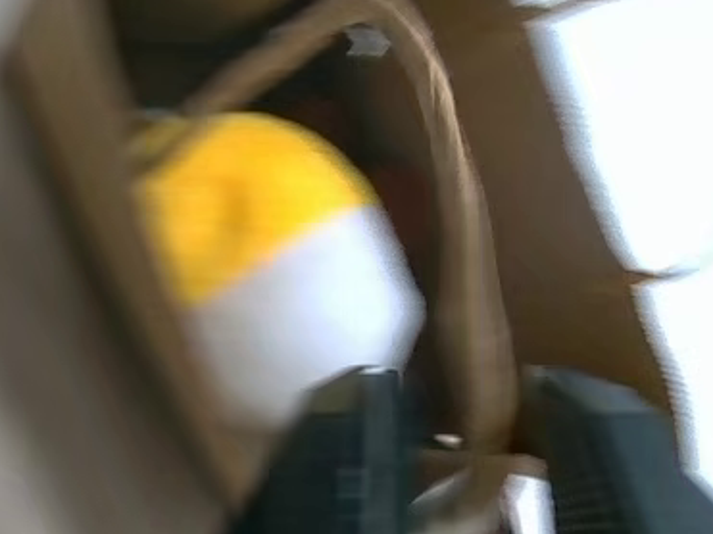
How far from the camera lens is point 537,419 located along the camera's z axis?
3.50 inches

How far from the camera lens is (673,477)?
0.219 ft

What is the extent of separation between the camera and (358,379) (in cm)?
8.7

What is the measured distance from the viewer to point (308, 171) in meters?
0.167

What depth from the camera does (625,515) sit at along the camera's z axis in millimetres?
63

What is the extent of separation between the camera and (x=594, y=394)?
0.080m

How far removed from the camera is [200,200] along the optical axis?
0.521ft

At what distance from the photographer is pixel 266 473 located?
2.77 inches
